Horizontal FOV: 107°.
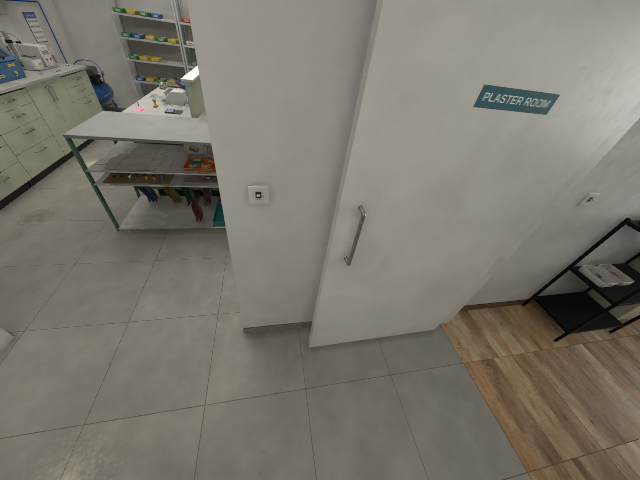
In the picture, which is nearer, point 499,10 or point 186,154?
point 499,10

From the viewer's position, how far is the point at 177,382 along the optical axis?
1440 mm

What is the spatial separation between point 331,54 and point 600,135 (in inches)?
42.02

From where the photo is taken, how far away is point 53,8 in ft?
11.746

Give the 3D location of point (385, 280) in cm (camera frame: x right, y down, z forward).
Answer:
(35.6, 22.0, 129.9)

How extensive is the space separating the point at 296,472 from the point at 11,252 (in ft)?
9.041

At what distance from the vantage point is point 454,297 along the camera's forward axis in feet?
5.253

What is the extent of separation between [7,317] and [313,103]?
2412 millimetres

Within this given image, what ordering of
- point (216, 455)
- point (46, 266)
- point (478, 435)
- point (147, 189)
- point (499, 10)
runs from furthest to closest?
point (147, 189)
point (46, 266)
point (478, 435)
point (216, 455)
point (499, 10)

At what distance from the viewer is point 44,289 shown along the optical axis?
1769 mm

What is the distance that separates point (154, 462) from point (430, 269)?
1.708m

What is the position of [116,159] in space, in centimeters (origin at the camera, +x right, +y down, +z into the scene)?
(-175.5, -69.4, 206.2)

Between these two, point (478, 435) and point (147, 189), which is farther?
point (147, 189)

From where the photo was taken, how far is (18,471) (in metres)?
1.103

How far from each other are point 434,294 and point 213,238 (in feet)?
6.624

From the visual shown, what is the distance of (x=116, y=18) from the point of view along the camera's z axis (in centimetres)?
379.4

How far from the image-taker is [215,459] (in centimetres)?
121.4

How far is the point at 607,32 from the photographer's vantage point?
0.670 m

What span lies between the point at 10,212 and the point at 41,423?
2.231 m

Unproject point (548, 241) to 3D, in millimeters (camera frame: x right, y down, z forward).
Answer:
(1545, 10, 1617)

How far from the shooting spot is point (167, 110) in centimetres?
236.5

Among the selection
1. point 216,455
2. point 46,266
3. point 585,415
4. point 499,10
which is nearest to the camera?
point 499,10
